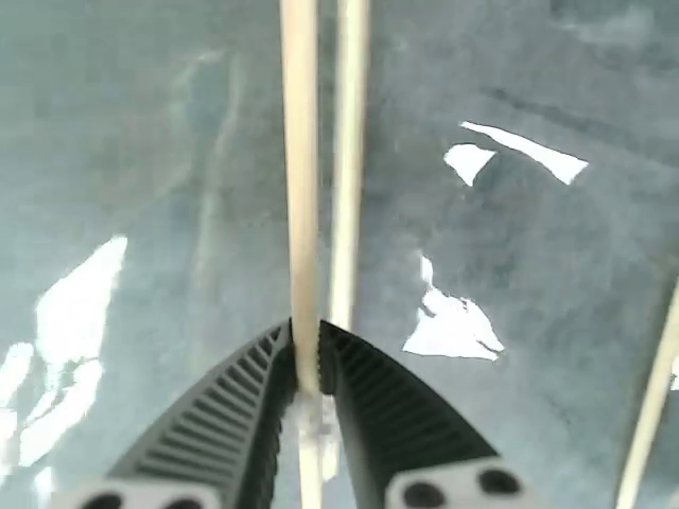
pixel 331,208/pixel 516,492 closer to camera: pixel 516,492
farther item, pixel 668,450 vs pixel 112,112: pixel 668,450
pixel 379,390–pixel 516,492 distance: 3.3 cm
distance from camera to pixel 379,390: 9.9 cm
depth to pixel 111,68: 13.1 cm
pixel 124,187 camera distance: 14.6 cm
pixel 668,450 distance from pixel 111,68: 23.4 cm
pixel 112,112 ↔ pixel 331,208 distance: 6.8 cm
